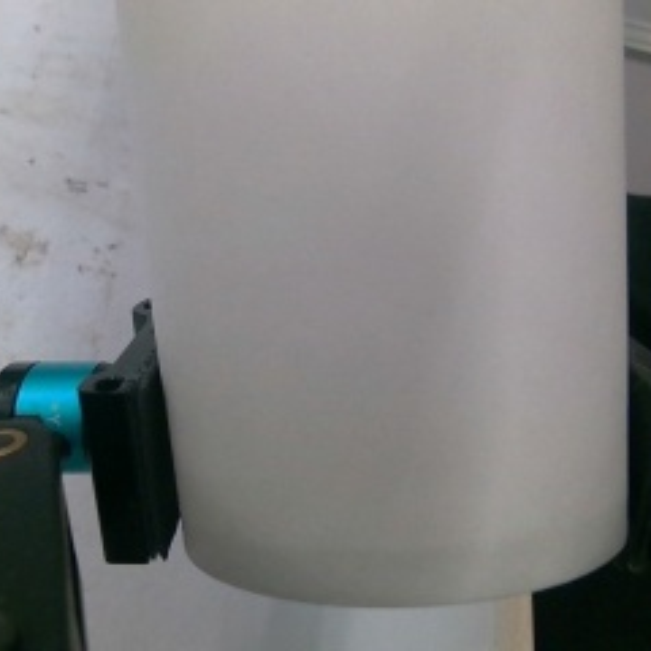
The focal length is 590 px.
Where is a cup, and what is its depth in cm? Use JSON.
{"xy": [381, 297], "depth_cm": 6.6}
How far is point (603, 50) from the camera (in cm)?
7.0
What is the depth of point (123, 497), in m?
0.079
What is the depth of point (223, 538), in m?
0.076
